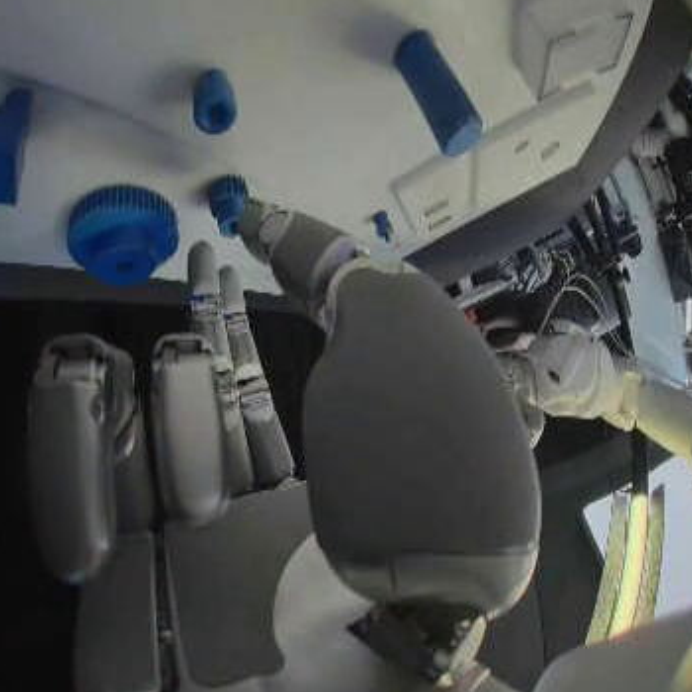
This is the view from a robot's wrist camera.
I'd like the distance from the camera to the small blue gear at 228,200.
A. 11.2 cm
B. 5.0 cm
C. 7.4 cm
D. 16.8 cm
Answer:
A
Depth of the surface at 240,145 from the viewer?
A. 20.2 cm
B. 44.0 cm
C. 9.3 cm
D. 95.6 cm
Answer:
C
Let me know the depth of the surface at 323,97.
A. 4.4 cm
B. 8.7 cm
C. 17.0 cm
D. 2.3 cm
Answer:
B
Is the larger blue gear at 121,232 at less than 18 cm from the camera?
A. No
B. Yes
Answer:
B
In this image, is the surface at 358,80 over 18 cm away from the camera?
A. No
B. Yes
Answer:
A
